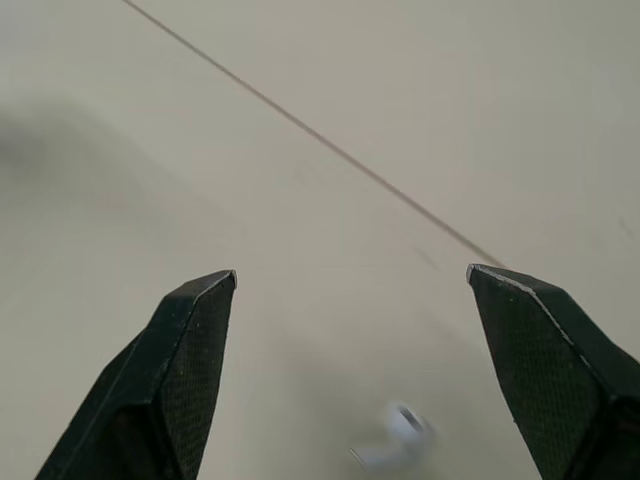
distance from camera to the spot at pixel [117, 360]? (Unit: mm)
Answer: 63
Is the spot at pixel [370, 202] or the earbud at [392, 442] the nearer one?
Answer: earbud at [392, 442]
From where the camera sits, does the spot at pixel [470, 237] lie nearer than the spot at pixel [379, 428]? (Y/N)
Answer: N
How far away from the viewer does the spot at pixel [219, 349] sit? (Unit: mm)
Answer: 87
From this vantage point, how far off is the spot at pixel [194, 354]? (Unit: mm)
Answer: 70
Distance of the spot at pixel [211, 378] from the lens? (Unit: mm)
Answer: 80
